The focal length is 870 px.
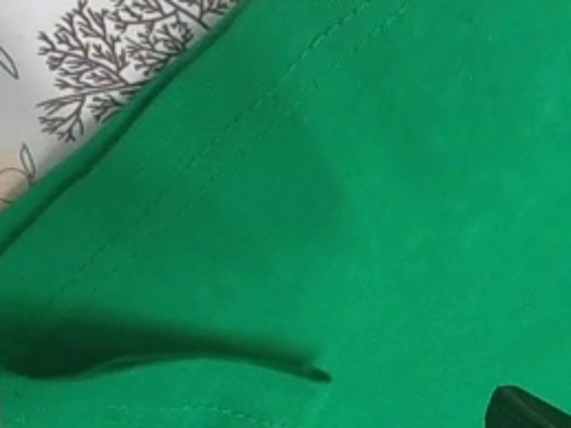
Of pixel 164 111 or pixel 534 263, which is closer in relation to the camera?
pixel 164 111

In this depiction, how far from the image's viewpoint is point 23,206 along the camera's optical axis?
0.148m

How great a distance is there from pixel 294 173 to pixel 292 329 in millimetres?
39

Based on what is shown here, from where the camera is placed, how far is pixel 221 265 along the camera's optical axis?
0.549 feet

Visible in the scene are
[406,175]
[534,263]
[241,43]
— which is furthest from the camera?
[534,263]

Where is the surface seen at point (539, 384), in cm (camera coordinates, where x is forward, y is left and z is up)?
(22.4, -6.6, -4.4)

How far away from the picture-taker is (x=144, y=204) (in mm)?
154

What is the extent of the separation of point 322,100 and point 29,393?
0.079 metres

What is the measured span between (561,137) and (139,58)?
0.088 m

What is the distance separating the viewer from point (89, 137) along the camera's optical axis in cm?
14.6

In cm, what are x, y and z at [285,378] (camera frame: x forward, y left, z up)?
(18.6, 0.0, -3.6)

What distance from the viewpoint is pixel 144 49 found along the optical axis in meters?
0.141

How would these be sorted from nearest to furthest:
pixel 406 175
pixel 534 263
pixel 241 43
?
pixel 241 43, pixel 406 175, pixel 534 263

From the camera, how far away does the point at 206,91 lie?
0.146 m

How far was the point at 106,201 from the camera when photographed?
0.496ft

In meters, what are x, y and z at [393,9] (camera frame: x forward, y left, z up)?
(0.149, -0.018, 0.034)

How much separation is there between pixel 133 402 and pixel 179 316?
2.2 cm

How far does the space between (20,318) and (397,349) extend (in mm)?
86

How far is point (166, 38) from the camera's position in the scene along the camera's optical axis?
0.141 meters

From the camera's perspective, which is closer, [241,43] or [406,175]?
[241,43]

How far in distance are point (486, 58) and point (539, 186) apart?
3.6cm

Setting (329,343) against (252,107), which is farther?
(329,343)

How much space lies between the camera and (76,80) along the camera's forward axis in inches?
5.51
